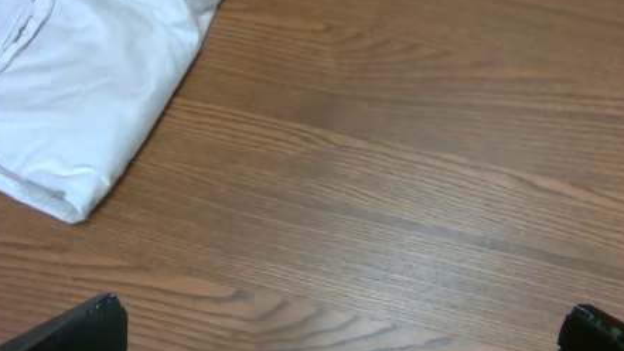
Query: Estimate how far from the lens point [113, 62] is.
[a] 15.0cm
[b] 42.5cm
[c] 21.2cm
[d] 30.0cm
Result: b
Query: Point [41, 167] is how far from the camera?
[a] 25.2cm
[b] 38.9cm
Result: b
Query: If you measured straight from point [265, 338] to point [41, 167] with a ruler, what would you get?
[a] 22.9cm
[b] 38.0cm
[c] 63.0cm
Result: a
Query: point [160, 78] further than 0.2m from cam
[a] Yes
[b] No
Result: a
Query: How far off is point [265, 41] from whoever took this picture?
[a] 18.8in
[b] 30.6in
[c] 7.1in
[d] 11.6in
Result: a
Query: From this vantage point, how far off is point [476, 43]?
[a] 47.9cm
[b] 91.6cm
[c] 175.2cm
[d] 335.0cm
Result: a
